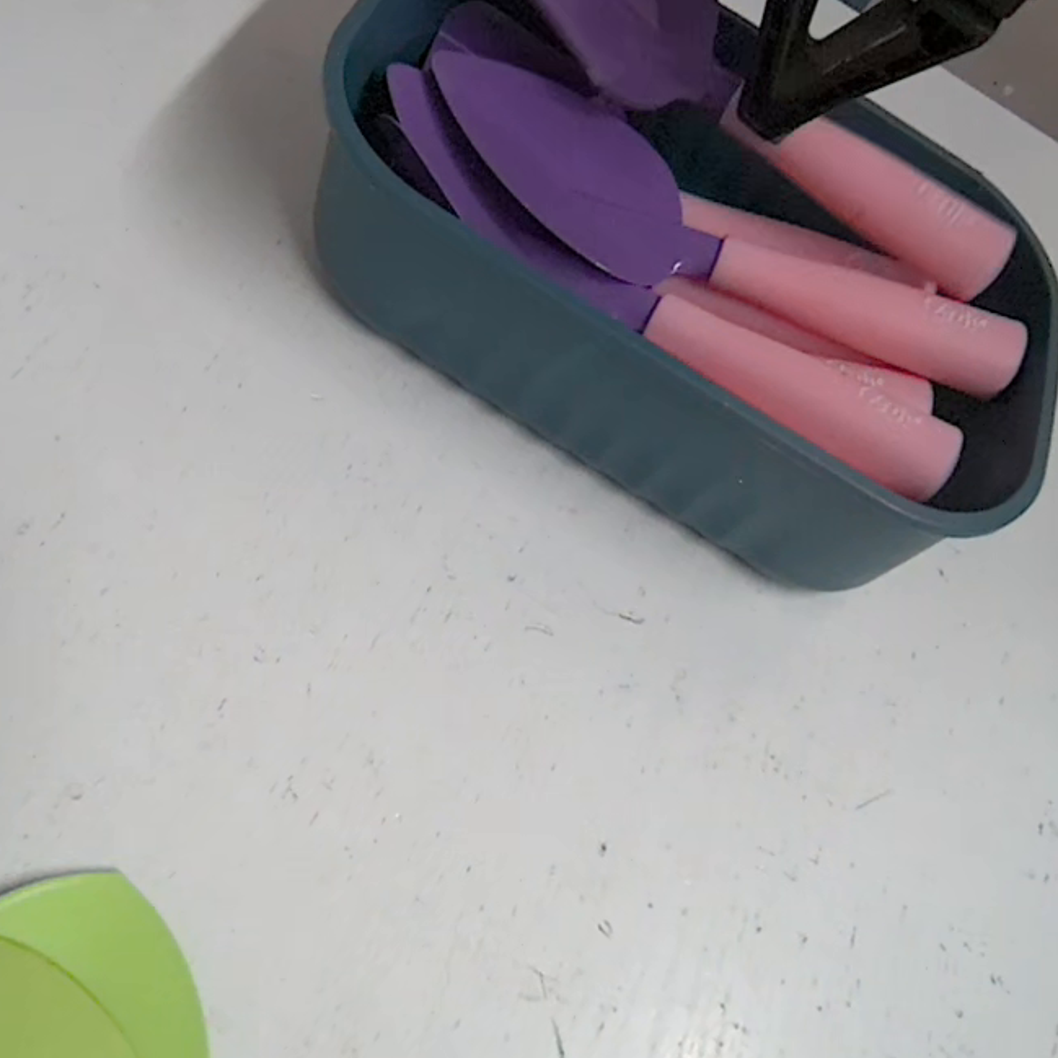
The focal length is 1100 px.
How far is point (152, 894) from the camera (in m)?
0.262
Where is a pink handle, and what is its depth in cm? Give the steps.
Pixel: (866, 427)
Edge pixels: (658, 305), (948, 472)
Size in the image = √((948 − 658)² + (472 − 305)²) = 335 px
True size ≈ 10.0 cm
Depth = focal length × true size / size in the image = 1100 × 10.0 / 335 = 32.8 cm
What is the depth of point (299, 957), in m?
0.265
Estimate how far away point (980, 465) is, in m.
0.349
